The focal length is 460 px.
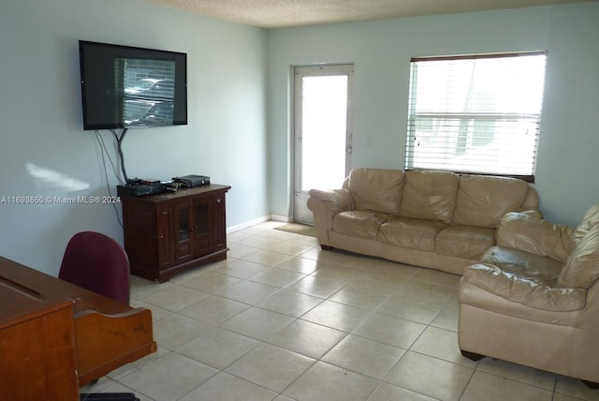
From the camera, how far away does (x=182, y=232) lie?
175 inches

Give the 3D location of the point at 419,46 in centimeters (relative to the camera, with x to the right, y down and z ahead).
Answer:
(135, -172, 518)

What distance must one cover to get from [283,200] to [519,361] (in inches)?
164

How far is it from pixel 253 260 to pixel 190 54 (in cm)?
236

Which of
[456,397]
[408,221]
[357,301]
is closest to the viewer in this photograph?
[456,397]

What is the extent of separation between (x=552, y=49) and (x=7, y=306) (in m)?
4.91

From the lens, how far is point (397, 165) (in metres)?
5.52

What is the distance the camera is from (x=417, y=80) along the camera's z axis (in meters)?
5.32

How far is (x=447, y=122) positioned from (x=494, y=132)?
515 millimetres

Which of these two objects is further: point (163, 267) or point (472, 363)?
point (163, 267)

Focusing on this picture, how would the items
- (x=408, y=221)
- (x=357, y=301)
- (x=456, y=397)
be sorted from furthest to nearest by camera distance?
1. (x=408, y=221)
2. (x=357, y=301)
3. (x=456, y=397)

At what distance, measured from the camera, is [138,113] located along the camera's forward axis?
4.35 m

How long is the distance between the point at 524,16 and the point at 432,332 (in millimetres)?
3297

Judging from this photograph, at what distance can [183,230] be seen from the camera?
175 inches

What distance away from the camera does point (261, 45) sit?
6125 mm

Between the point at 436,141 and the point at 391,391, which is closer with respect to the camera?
the point at 391,391

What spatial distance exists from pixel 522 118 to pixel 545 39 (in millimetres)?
774

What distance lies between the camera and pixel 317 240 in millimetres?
5469

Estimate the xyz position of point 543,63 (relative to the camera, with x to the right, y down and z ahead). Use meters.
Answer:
(2.42, -1.36, 4.60)

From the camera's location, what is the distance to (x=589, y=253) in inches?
106

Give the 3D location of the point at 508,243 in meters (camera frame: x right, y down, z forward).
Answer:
(1.78, 0.36, 3.94)

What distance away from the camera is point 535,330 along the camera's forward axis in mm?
2729

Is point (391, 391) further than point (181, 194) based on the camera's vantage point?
No
